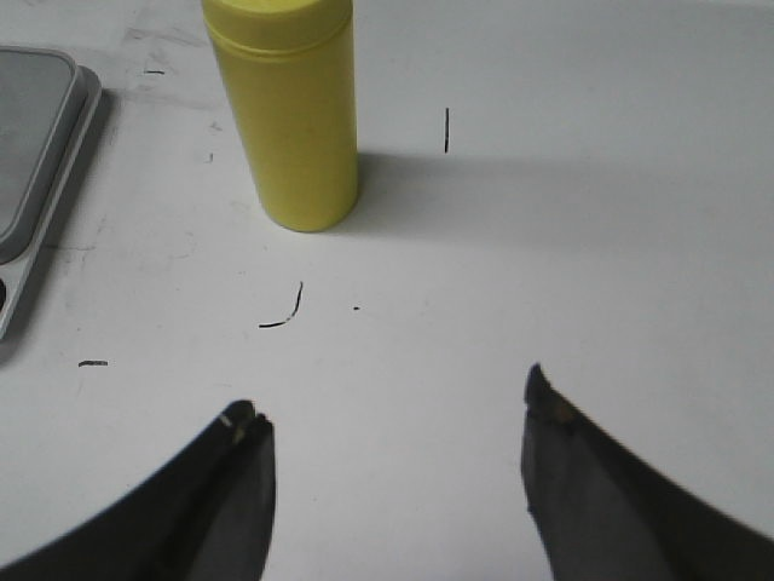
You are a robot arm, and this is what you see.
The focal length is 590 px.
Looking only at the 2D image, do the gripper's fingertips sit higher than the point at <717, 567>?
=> yes
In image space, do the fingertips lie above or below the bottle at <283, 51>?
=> below
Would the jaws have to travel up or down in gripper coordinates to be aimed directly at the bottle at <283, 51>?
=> up
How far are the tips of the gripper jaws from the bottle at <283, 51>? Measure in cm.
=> 17.9
